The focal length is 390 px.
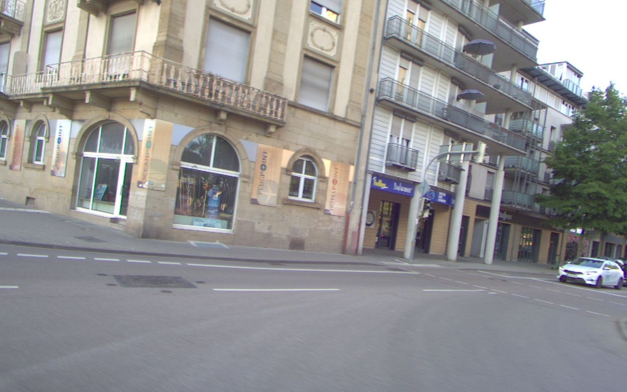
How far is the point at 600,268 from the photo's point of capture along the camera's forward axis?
63.8 ft

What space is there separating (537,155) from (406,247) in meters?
21.2

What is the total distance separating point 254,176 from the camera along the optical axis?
14.9 meters

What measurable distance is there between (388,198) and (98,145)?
16.1 meters

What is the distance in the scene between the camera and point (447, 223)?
27.9 meters

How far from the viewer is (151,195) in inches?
508

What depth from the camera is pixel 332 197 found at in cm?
1695

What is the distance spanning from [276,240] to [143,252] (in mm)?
5660

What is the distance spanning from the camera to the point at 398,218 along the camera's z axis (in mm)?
25178

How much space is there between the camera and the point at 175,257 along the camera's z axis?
36.1 ft

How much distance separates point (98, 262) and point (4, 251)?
76.4 inches

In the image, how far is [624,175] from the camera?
27896mm

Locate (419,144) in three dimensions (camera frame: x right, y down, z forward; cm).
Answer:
(545, -253, 2024)

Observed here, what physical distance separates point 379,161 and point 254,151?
21.6 feet

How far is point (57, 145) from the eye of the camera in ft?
52.6

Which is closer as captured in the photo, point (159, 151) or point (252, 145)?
point (159, 151)

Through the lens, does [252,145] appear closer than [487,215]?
Yes

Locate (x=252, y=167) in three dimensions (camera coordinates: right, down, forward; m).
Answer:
(-2.29, -1.01, 14.85)

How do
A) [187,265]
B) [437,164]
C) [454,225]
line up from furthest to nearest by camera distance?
[454,225] → [437,164] → [187,265]

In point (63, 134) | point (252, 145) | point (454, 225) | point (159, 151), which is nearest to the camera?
point (159, 151)

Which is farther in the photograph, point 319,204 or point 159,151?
point 319,204

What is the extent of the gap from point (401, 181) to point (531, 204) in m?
17.5

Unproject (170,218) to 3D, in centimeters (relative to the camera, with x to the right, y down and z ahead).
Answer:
(-484, 74, 1328)
